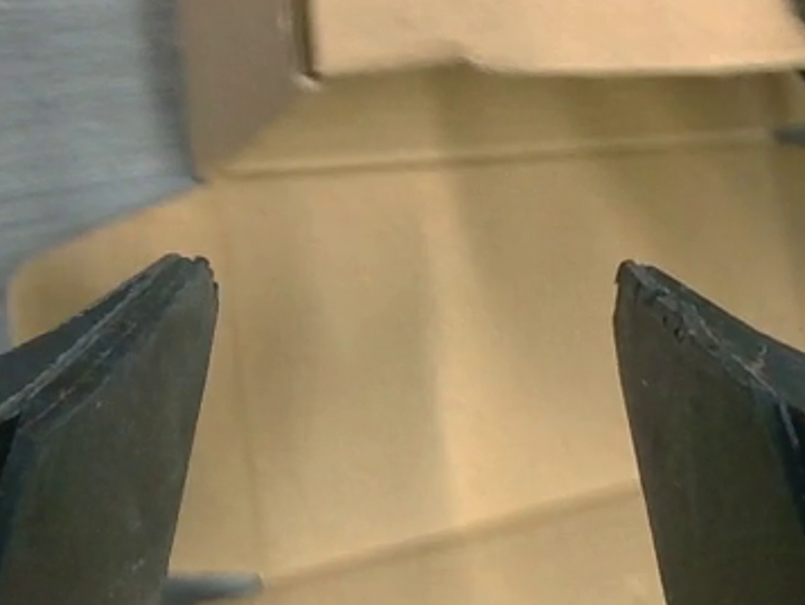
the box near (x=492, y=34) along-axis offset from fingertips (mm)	19
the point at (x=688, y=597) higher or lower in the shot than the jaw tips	lower
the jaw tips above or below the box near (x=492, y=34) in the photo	below
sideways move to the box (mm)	right by 12
